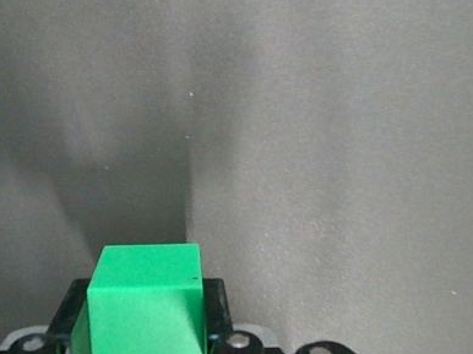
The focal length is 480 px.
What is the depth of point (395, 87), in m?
0.180
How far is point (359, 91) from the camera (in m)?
0.181
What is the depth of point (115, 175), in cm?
19.1
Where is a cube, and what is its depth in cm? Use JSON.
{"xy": [147, 316], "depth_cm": 13.6}
